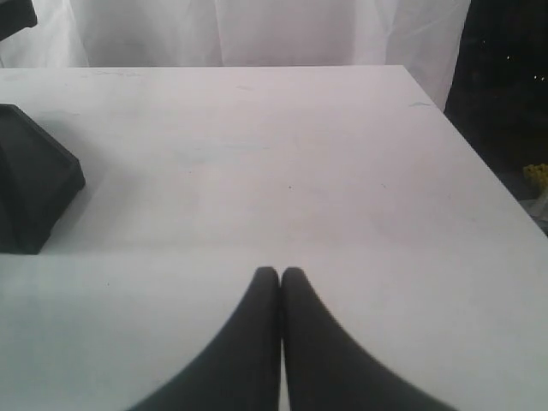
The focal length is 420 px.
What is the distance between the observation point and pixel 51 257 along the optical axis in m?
0.336

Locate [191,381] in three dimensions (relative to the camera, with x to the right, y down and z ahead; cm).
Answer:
(-1.3, 3.0, 6.6)

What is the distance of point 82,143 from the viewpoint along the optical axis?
480 mm

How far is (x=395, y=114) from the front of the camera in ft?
1.913

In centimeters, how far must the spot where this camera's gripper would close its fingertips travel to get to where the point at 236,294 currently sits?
20.1

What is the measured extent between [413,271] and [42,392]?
0.274 metres

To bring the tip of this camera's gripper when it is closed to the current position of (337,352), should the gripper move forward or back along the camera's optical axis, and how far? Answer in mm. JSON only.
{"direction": "back", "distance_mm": 43}

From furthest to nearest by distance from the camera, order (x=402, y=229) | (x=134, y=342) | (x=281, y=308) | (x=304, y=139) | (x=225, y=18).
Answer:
(x=225, y=18)
(x=304, y=139)
(x=402, y=229)
(x=134, y=342)
(x=281, y=308)

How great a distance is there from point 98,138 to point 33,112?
114mm

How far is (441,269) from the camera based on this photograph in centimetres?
35.0

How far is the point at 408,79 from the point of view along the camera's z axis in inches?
27.49

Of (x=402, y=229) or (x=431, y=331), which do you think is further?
(x=402, y=229)

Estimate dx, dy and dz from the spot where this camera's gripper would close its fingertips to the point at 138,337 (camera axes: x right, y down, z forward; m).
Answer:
(-0.090, 0.068, 0.164)

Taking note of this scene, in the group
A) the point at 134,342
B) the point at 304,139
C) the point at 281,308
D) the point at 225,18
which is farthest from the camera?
the point at 225,18

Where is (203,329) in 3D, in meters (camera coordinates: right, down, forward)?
(-0.048, 0.097, 0.292)

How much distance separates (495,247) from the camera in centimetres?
37.0

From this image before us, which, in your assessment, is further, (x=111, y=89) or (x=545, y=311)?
(x=111, y=89)

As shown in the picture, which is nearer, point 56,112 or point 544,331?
point 544,331

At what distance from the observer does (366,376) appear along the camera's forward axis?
0.069 metres

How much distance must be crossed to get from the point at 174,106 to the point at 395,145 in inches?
11.56

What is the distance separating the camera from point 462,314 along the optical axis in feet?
1.020

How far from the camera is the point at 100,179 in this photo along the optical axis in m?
0.425

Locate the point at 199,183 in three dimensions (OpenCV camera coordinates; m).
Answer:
(-0.075, -0.004, 0.428)

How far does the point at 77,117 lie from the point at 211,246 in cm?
29.2

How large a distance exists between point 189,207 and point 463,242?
249 mm

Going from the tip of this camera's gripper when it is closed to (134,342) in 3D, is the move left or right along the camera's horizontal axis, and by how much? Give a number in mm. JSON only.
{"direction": "left", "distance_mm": 91}

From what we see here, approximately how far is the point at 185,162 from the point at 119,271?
16.2 cm
